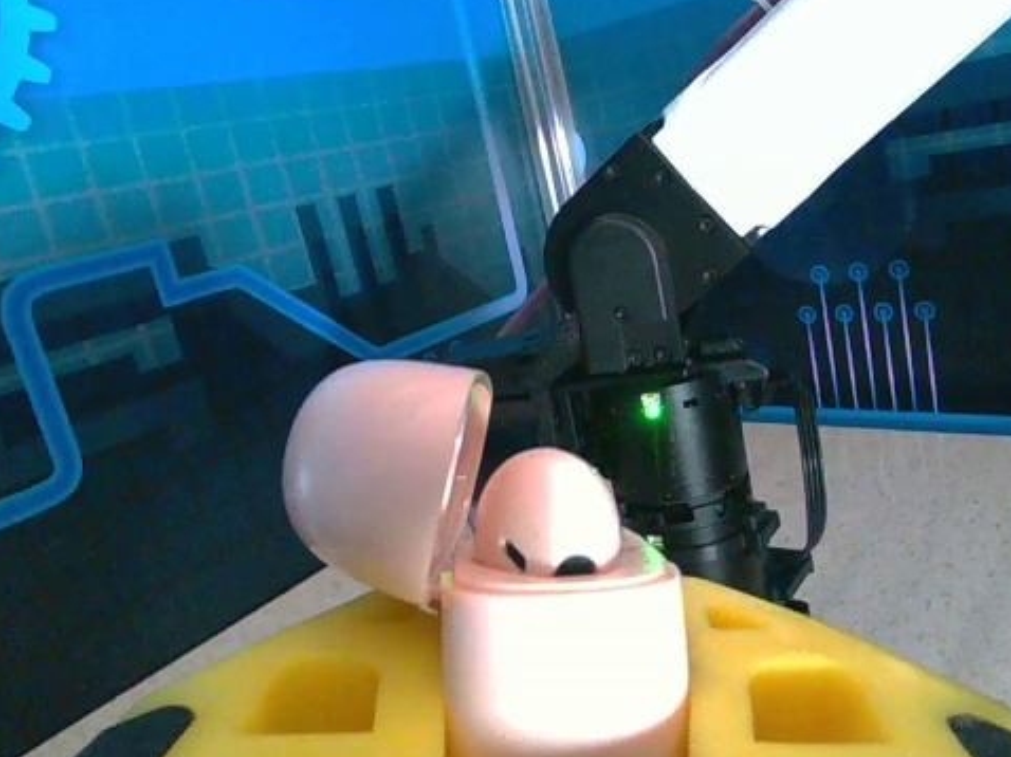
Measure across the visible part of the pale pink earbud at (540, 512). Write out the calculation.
Physical size ~ 1.2 cm
Endpoints: (476, 512), (618, 512)
Apparent size = 618 - 476 = 142 px
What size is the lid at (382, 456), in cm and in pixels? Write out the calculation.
Physical size ~ 1.9 cm
Endpoints: (354, 576), (405, 362)
Apparent size = sqrt((405 - 354)**2 + (576 - 362)**2) = 220 px
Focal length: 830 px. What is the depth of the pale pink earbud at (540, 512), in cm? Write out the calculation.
Depth = focal length * physical size / apparent size = 830 * 1.2 / 142 = 7.0 cm
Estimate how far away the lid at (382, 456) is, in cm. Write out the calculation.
Depth = focal length * physical size / apparent size = 830 * 1.9 / 220 = 7.2 cm
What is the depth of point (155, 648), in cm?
58.5
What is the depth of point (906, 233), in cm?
71.8
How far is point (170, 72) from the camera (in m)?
0.61
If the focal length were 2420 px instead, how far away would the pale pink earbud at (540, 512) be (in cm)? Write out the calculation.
Depth = focal length * physical size / apparent size = 2420 * 1.2 / 142 = 20.5 cm
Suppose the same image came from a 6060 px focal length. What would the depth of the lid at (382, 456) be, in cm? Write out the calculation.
Depth = focal length * physical size / apparent size = 6060 * 1.9 / 220 = 52.3 cm
